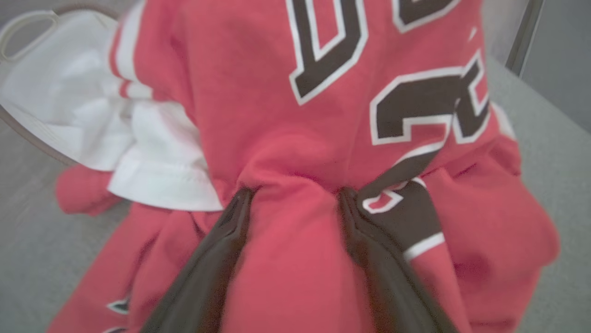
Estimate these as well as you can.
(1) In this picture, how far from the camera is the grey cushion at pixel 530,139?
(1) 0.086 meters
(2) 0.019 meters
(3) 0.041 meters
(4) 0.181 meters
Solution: 4
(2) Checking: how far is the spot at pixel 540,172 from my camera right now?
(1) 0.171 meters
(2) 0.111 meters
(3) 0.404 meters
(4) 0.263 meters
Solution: 1
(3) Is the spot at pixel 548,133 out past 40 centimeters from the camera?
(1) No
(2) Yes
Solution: 1
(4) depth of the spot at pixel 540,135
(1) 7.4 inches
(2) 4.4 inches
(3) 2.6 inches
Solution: 1
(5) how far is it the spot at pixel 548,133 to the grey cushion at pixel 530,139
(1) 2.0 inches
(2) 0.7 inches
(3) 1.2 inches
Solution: 3
